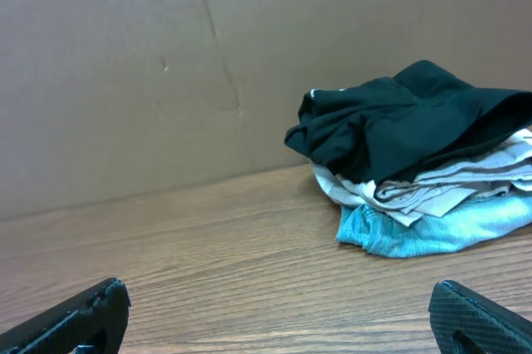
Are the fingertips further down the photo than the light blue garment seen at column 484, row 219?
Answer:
yes
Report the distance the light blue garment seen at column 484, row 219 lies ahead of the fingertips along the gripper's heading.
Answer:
about 8.6 inches
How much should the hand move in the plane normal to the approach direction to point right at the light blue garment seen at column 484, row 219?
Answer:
8.4 inches right and 4.3 inches down
